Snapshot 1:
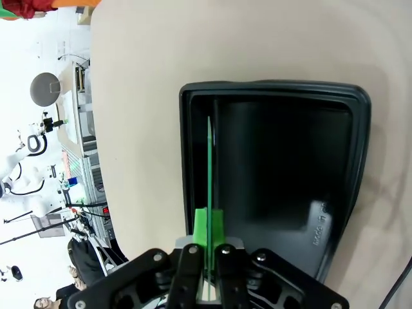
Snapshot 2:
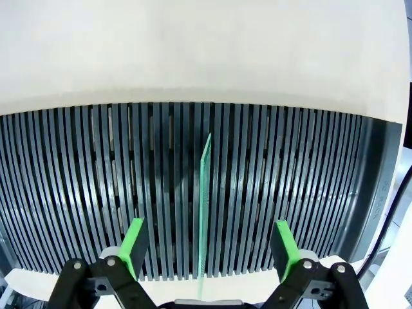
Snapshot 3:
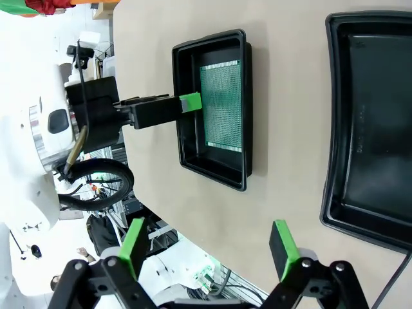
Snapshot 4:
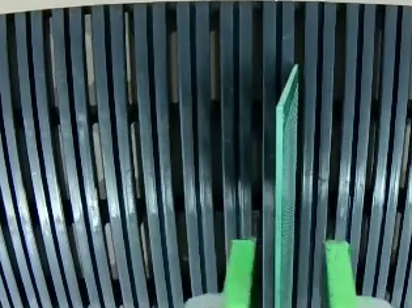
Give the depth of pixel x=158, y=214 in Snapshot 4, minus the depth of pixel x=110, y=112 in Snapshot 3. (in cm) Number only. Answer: -5.8
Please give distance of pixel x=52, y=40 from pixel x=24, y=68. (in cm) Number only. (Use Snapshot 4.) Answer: 1.5
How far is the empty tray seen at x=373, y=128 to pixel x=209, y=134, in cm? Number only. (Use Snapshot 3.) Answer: 23.2
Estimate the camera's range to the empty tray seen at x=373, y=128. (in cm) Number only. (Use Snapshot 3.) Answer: 16.5
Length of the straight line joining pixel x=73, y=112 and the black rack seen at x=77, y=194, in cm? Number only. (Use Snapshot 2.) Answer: 6.9
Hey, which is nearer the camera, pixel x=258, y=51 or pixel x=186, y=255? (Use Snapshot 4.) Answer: pixel x=258, y=51
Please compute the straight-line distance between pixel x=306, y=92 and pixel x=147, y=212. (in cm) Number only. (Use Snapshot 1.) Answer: 31.1
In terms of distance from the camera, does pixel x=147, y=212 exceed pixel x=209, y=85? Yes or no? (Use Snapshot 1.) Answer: yes
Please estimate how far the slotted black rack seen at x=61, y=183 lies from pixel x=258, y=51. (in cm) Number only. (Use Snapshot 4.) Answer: 9.6
